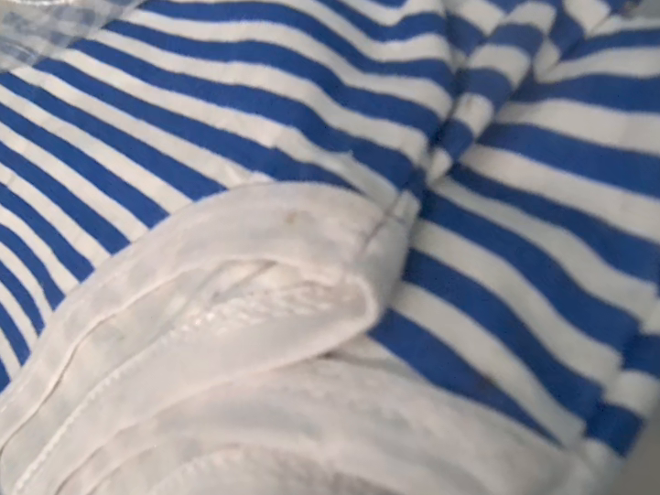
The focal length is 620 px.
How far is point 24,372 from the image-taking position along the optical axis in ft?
0.466

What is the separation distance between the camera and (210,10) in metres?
0.130

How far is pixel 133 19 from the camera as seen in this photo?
149 mm

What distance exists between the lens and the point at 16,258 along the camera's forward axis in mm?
154

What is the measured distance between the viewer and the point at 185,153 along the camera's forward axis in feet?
0.399

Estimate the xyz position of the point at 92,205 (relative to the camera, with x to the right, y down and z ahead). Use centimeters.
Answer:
(-5.6, -0.9, 13.7)

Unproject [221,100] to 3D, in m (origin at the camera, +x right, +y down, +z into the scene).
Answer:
(-0.022, -0.027, 0.119)

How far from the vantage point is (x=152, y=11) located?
0.144m

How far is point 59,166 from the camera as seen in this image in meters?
0.149

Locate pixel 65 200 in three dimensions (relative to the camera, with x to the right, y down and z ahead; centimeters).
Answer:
(-6.6, -1.1, 14.5)

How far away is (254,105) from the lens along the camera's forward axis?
4.48 inches

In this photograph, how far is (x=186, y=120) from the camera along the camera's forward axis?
0.124 m
